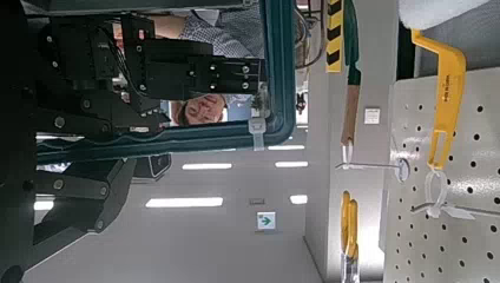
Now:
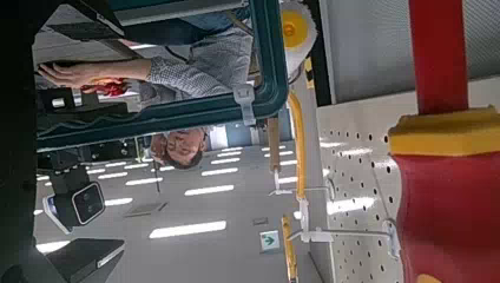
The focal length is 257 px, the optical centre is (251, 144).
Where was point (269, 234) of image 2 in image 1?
[266, 214]
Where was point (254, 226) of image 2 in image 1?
[250, 206]
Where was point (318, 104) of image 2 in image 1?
[399, 76]
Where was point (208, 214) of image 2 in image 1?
[205, 189]
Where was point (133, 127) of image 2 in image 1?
moved
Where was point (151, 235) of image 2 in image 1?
[147, 204]
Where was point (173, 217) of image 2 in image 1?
[170, 189]
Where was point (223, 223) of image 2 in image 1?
[220, 200]
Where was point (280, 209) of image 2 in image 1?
[279, 191]
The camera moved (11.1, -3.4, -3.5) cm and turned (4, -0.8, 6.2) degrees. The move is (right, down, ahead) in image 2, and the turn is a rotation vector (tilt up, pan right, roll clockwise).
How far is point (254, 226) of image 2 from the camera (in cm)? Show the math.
Match in image 1: (250, 206)
Lens distortion: small
Corrected for the turn = (250, 206) rotated by (-4, 0.8, -6.2) degrees = (261, 225)
Parallax in x = 261 − 254 = 7 px, too small to triangulate
Depth ≈ 373.9 cm
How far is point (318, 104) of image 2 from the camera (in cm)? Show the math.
Match in image 1: (399, 76)
Lens distortion: small
Corrected for the turn = (399, 76) rotated by (-4, 0.8, -6.2) degrees = (394, 79)
Parallax in x = 394 − 318 = 76 px
Pixels from centre = 394 − 251 = 143 px
Depth = (focal length × move right − pixels from centre × move ahead) ÷ parallax = (257 × 11.1 − 143 × (-3.5)) ÷ 76 = (2852.7 − (-500.5)) ÷ 76 = 3353.2 ÷ 76 = 44.1 cm
